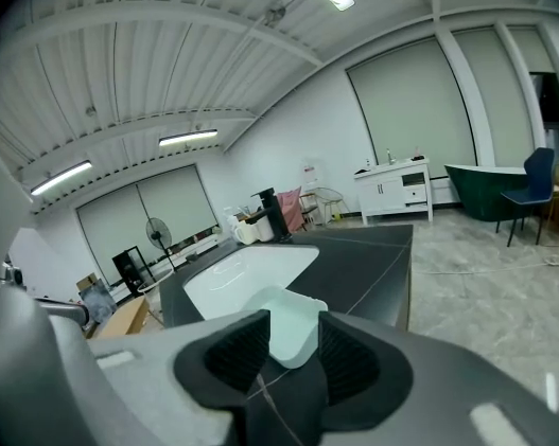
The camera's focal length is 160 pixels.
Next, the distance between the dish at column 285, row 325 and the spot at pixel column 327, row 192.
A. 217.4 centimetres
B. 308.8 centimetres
B
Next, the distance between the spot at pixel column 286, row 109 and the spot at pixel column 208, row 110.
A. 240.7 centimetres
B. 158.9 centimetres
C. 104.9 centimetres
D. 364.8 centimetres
B
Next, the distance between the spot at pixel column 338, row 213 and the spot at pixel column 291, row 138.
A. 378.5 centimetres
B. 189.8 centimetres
B
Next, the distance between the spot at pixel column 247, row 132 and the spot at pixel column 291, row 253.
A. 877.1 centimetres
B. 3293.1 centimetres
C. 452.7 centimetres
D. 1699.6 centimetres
C
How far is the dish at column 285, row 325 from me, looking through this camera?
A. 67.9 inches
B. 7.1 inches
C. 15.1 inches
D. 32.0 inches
B
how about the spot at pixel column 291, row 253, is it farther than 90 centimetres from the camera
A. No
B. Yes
A
